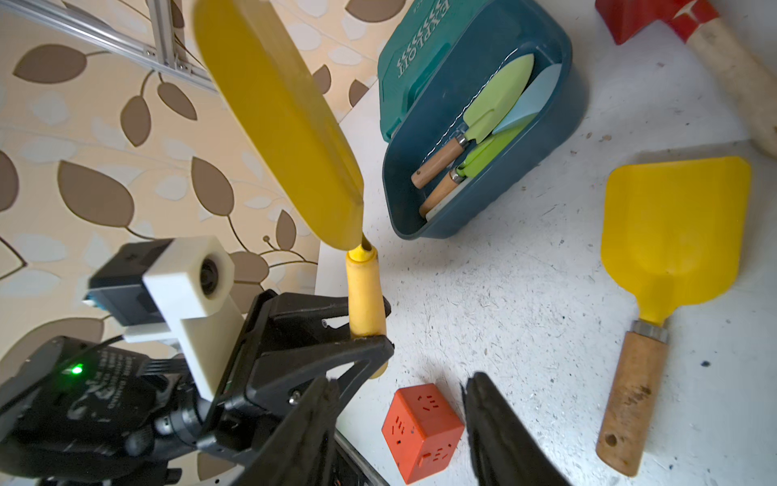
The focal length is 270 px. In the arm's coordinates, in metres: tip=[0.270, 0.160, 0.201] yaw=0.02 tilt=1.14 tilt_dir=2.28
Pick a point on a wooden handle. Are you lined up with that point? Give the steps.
Wooden handle: at (643, 353)
Where the gripper would land, going straight down: (609, 362)
Error right in the picture ≈ 0.026 m
Error up in the picture ≈ 0.008 m
Picture right, in the arm's axes = (cos(yaw), sin(yaw)) = (cos(0.02), sin(0.02)) = (1.000, 0.020)
Picture up, in the arm's axes = (-sin(yaw), cos(yaw)) = (-0.020, 1.000)
Move = error right × picture right + error up × picture up = 0.026 × (1.000, 0.020) + 0.008 × (-0.020, 1.000) = (0.026, 0.009) m
Goal = tip + move = (0.270, 0.160) + (0.026, 0.009) = (0.296, 0.169) m
Distance to move = √(0.026² + 0.009²) = 0.028 m
Lined up (within 0.02 m)? 0.028 ≥ 0.02, so no
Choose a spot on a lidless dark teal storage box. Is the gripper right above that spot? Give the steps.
Lidless dark teal storage box: at (508, 29)
Where the gripper would land, going straight down: (609, 362)
Error right in the picture ≈ -0.017 m
Error up in the picture ≈ 0.306 m
Picture right, in the arm's axes = (cos(yaw), sin(yaw)) = (cos(0.02), sin(0.02)) = (1.000, 0.020)
Picture up, in the arm's axes = (-sin(yaw), cos(yaw)) = (-0.020, 1.000)
Move = error right × picture right + error up × picture up = -0.017 × (1.000, 0.020) + 0.306 × (-0.020, 1.000) = (-0.023, 0.306) m
Goal = tip + move = (0.270, 0.160) + (-0.023, 0.306) = (0.247, 0.466) m
Distance to move = √((-0.023)² + 0.306²) = 0.307 m
Lined up (within 0.02 m)? 0.307 ≥ 0.02, so no
